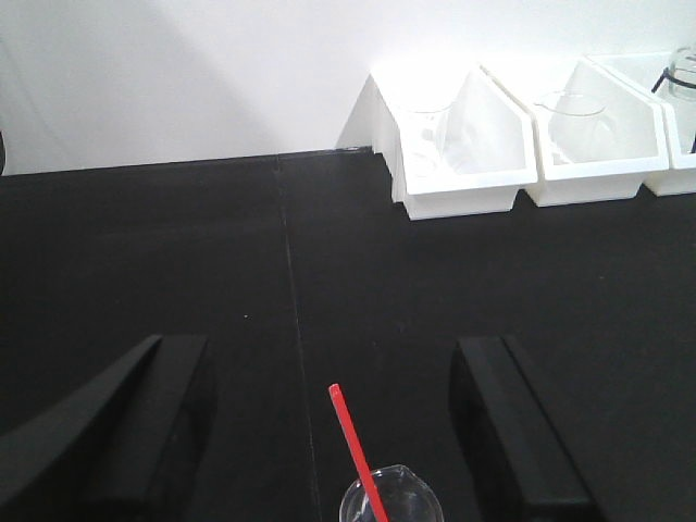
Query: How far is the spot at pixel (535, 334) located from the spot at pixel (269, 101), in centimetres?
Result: 47.4
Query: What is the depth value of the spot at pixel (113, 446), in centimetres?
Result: 8.0
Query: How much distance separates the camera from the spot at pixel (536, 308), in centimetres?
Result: 53.2
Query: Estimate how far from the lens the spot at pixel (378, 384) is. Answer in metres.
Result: 0.463
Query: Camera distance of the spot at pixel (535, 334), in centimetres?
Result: 50.4
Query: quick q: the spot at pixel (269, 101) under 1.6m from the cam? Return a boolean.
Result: True
